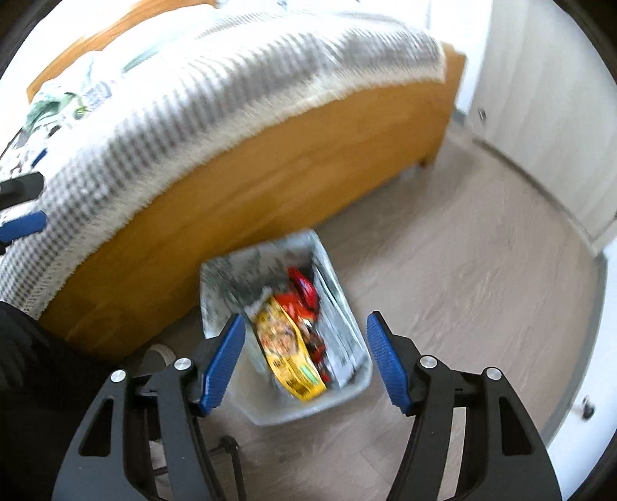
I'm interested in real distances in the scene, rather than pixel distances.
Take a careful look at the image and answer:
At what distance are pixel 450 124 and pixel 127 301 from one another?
49.96 inches

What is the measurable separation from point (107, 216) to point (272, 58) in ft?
0.873

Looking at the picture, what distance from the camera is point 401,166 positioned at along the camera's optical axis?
22.81 inches

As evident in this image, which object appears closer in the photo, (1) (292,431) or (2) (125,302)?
(2) (125,302)

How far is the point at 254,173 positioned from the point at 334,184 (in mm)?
200

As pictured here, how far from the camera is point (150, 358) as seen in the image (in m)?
0.440

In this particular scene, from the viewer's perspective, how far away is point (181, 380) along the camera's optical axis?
0.217ft

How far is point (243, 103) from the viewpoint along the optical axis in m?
0.216

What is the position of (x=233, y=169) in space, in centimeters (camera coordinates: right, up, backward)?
(-9.5, 11.5, -28.7)

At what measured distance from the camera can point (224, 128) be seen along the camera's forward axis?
228 millimetres

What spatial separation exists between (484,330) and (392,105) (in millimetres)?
536

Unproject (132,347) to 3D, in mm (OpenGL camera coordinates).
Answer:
(-431, -226, -437)

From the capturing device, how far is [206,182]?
27.6 cm

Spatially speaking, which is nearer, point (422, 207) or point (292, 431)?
point (292, 431)

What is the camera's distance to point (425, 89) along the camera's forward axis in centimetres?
35.4

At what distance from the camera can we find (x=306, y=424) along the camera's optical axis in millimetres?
397

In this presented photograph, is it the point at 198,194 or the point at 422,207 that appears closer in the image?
the point at 198,194

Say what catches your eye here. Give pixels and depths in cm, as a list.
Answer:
- wooden bed (270, 166): 32.2 cm
- grey printed packet (341, 339): 35.1 cm
- yellow snack bag (289, 347): 40.6 cm
- grey-and-white striped blanket (193, 100): 18.6 cm
- pale grey bin (359, 382): 27.4 cm
